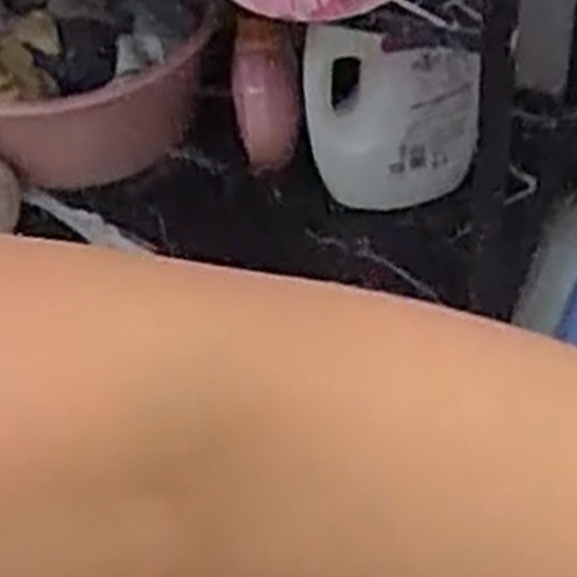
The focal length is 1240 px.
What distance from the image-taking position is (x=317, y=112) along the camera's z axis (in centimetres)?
89.8

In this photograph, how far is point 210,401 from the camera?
0.229 meters

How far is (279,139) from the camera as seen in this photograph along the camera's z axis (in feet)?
3.085

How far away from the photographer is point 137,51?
941 millimetres

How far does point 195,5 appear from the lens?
2.780ft

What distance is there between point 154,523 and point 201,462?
0.048ft

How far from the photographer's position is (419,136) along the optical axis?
880 mm

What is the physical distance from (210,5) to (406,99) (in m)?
0.149

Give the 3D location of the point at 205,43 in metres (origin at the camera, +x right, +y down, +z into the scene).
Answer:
(-0.059, -0.173, 0.874)

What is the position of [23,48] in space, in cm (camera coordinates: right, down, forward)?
(-20.1, -18.3, 95.1)

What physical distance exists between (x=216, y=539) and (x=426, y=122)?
666 millimetres

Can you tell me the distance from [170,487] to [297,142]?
2.366 feet

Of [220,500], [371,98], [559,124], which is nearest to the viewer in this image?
[220,500]

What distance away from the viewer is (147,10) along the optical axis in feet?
2.906

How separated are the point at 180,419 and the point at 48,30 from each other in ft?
2.456

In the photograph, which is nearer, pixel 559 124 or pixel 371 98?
pixel 371 98

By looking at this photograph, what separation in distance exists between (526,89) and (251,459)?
0.810 m

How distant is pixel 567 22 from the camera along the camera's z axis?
3.083 ft

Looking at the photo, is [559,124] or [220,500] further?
[559,124]

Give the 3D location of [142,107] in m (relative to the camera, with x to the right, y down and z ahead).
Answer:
(-0.111, -0.138, 0.948)

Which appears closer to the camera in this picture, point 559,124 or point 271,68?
point 271,68

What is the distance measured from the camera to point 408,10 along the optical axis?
62.5 centimetres

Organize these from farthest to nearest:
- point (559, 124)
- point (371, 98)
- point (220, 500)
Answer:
point (559, 124)
point (371, 98)
point (220, 500)
